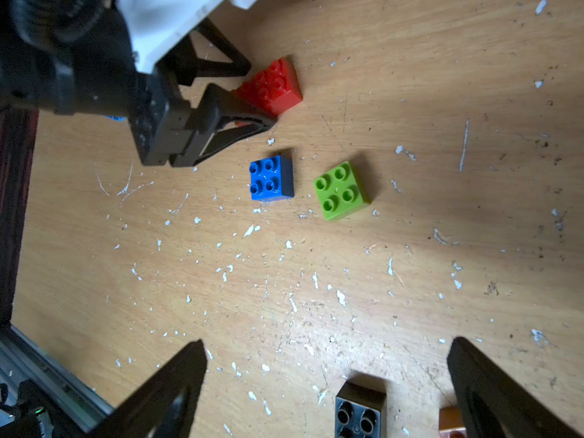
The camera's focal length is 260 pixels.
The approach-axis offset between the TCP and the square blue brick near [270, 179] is 13.3 centimeters.
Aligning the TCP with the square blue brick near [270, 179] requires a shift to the left.
